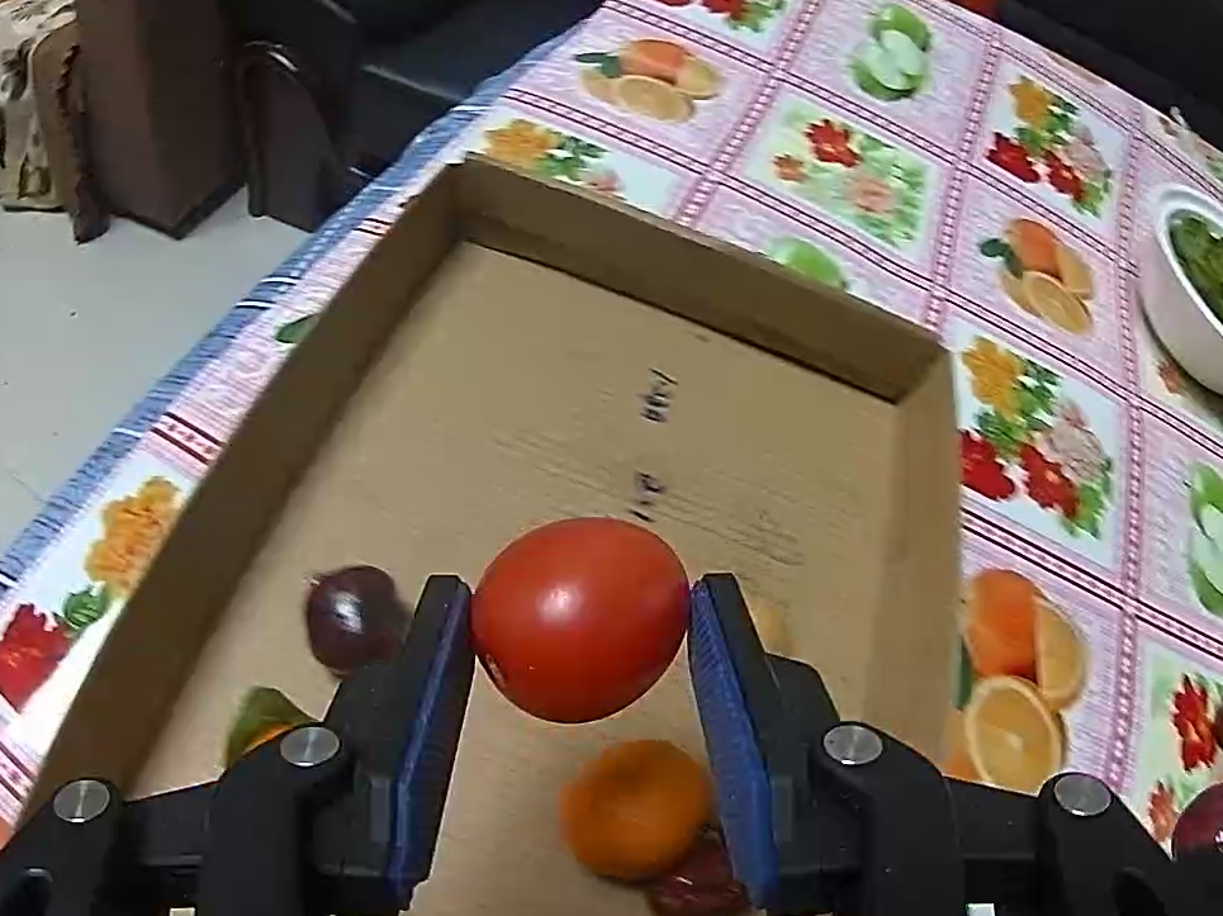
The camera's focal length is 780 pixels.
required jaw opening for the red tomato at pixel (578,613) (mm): 31
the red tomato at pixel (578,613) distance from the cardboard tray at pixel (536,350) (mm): 181
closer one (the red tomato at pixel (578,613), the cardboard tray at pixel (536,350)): red tomato
